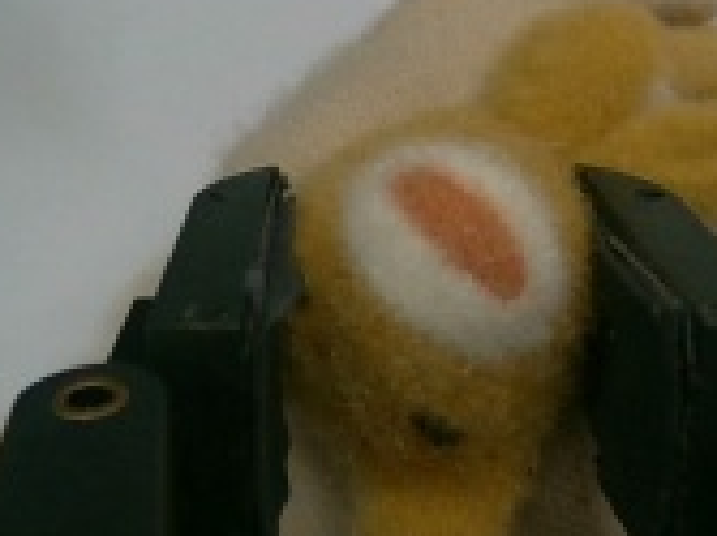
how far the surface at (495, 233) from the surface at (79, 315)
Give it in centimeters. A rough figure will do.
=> 17 centimeters
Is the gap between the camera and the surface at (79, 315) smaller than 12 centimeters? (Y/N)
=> N
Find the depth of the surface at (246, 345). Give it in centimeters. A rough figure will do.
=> 8 centimeters
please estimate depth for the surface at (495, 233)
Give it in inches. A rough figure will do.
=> 4 inches
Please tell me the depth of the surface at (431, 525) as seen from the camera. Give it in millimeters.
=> 95 millimeters
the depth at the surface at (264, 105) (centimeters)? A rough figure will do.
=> 27 centimeters
